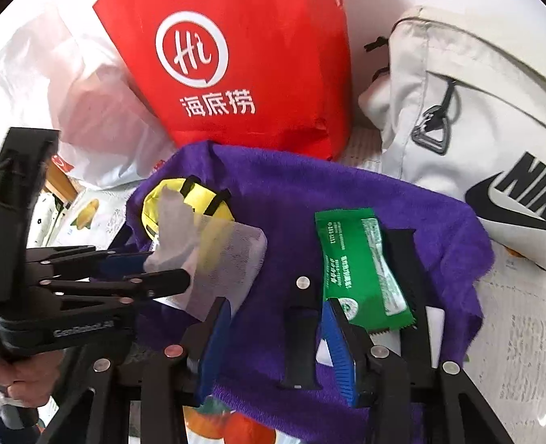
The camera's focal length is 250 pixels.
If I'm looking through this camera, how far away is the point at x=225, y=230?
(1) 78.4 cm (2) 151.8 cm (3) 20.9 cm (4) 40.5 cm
(3)
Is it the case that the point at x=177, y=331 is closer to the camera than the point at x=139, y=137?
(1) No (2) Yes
(2)
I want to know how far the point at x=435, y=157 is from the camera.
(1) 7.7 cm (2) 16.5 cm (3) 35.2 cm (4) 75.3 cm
(2)
